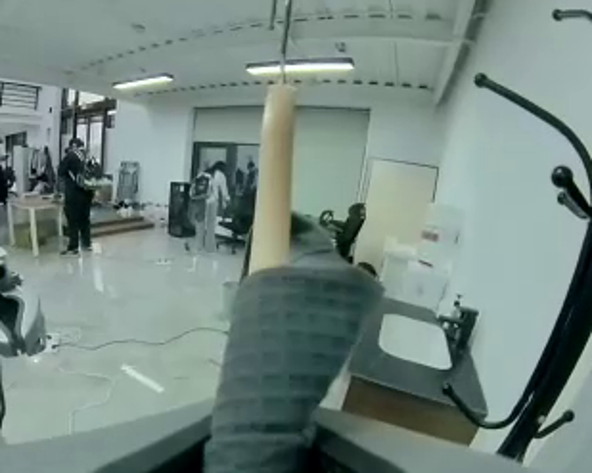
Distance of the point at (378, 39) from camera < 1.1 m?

no

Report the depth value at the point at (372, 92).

Maybe 3.98 m.

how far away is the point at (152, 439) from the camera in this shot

Close to 0.06 m.

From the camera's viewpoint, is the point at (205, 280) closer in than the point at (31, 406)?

no

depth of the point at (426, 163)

About 3.80 m.

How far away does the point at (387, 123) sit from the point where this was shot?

Depth: 3.94 m.

